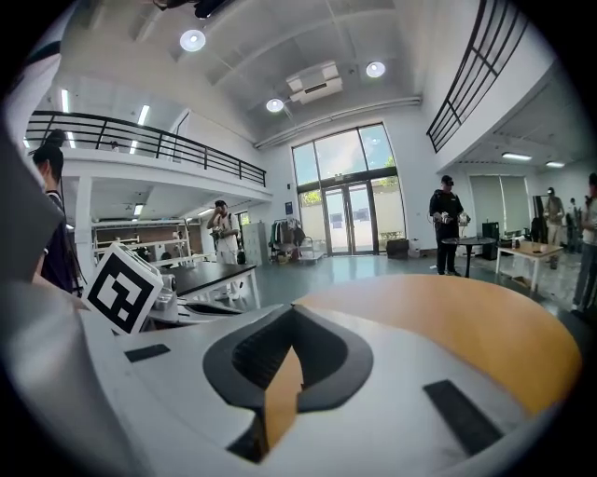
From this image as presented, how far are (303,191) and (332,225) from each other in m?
1.57

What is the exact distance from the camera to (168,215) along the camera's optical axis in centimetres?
465.3

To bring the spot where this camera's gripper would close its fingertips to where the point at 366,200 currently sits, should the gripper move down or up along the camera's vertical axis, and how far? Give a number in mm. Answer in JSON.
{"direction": "up", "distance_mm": 1120}

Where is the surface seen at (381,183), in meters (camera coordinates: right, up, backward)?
(2.578, 1.578, -3.680)

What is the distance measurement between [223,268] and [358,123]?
17.470 ft

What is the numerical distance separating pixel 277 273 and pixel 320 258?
1609 mm

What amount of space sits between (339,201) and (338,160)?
1366 millimetres

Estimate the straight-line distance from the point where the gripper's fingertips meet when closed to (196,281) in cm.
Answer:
114.9

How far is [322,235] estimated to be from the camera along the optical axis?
467.1 centimetres

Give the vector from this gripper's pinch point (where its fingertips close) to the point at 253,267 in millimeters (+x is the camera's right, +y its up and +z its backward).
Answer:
(-395, -258, -1198)

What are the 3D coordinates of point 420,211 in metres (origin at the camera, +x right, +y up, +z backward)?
(3.405, 0.671, -3.045)

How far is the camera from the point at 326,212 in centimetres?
455.3

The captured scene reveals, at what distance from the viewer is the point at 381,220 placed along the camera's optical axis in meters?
3.79

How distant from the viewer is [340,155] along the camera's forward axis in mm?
4089

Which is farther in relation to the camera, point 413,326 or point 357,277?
point 357,277

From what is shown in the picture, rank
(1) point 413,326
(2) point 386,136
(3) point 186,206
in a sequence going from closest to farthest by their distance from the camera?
(1) point 413,326
(2) point 386,136
(3) point 186,206

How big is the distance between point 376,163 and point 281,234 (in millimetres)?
3752

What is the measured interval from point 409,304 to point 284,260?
4.10 m

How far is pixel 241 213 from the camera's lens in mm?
5883

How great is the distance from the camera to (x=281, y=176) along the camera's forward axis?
4865 millimetres

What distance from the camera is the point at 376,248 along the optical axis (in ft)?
12.77

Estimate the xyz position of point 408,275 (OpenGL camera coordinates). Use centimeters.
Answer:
(59.2, -20.8, -60.4)

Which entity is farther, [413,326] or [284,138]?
[284,138]

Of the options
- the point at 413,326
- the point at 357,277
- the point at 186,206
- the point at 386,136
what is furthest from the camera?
the point at 186,206

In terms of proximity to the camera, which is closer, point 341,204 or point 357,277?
point 357,277

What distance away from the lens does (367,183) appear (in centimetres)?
385.9

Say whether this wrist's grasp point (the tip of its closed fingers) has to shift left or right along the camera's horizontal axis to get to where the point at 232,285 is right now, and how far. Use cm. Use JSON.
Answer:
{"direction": "left", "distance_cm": 100.7}
